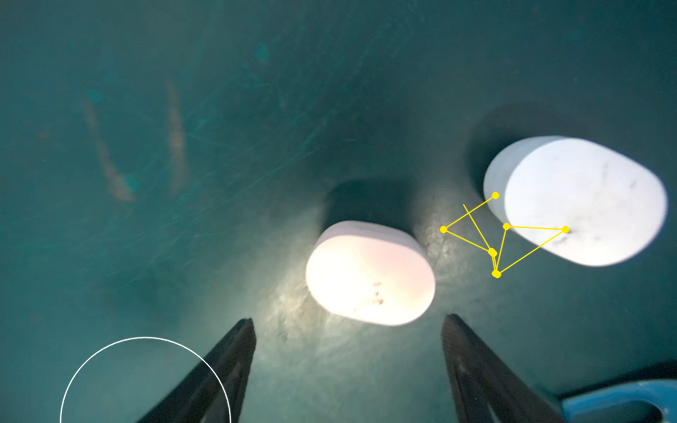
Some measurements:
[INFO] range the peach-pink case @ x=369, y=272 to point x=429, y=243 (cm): 4.1
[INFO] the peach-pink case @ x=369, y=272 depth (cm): 10.6
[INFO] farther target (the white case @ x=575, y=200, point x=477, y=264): point x=477, y=264
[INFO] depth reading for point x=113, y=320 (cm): 16.6
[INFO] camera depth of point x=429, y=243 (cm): 12.6
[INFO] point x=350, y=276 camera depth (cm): 10.8
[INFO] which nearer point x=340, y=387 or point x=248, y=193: point x=248, y=193
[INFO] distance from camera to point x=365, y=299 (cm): 10.9
